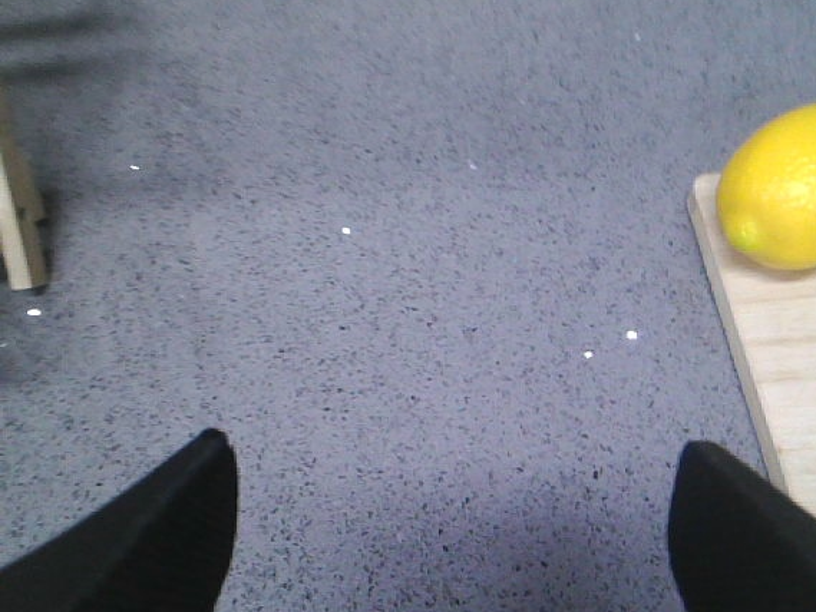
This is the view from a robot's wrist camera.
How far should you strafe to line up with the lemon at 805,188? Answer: 146 mm to the right
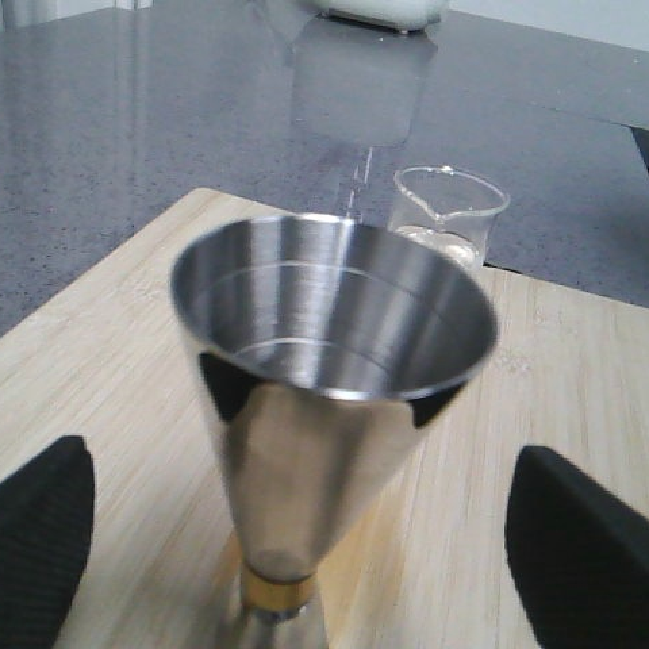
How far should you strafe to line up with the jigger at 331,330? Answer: 5 mm to the right
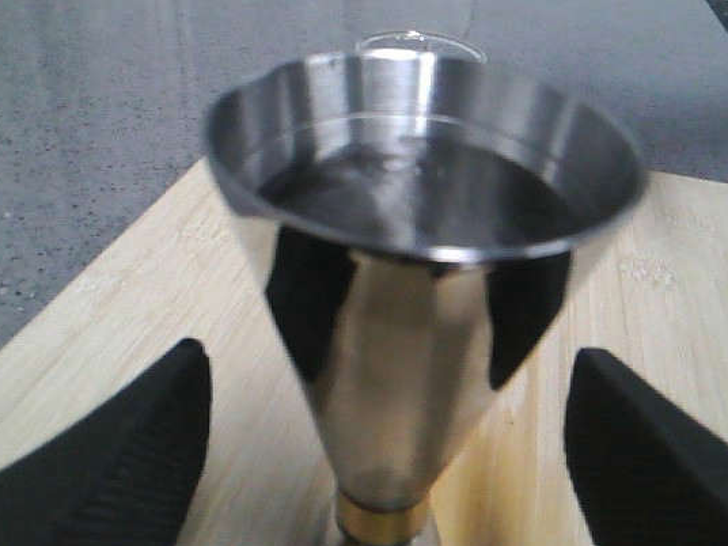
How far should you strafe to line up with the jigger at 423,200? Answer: 4 mm to the right
